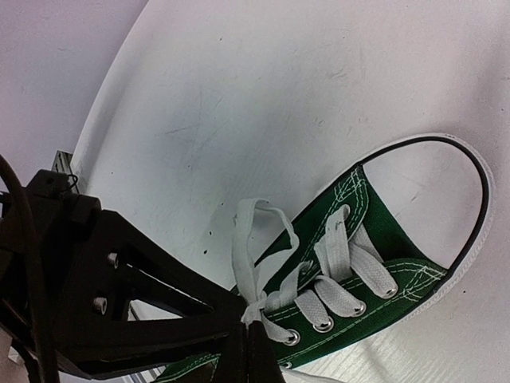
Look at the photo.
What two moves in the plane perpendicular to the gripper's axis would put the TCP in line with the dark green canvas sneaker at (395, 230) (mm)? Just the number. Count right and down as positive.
65, -22
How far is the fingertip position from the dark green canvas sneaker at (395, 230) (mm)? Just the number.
75
